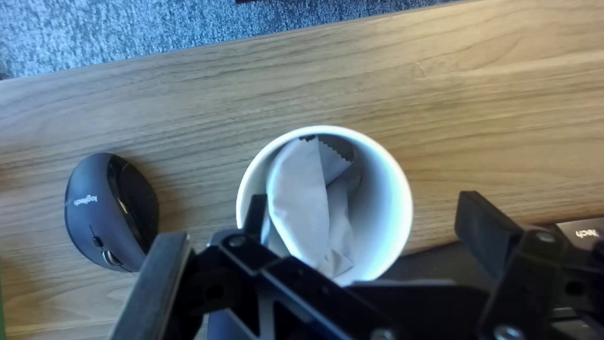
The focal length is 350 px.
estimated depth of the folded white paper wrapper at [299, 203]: 190 mm
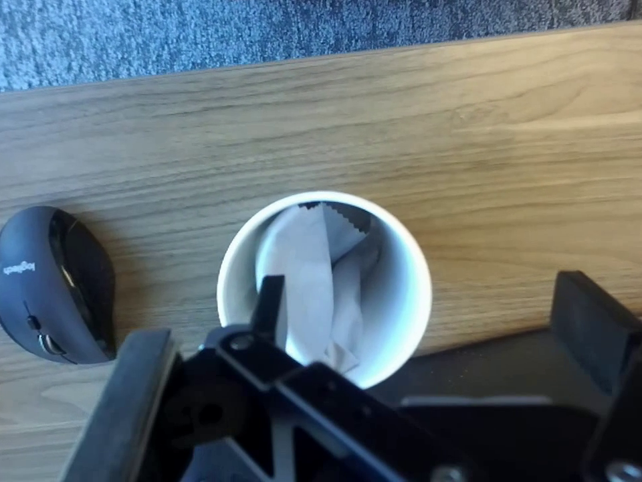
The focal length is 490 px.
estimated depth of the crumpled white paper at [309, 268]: 222 mm
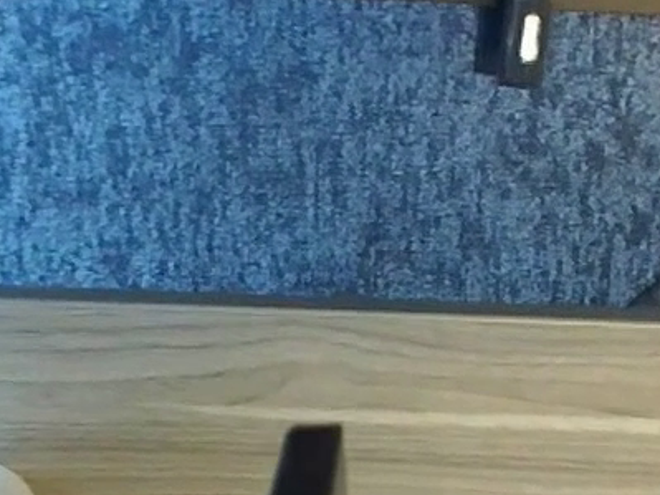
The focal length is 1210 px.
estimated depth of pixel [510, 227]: 1339 mm
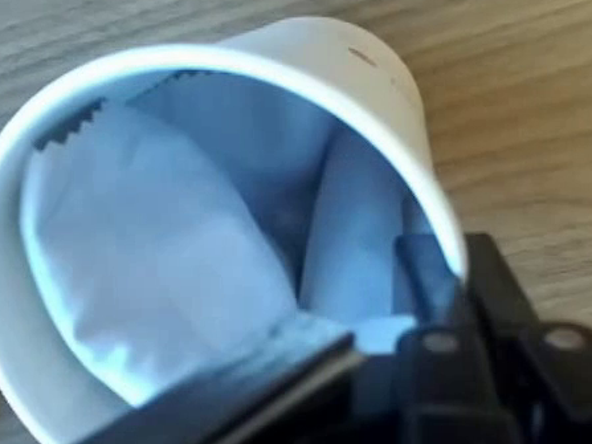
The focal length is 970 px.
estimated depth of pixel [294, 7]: 265 mm
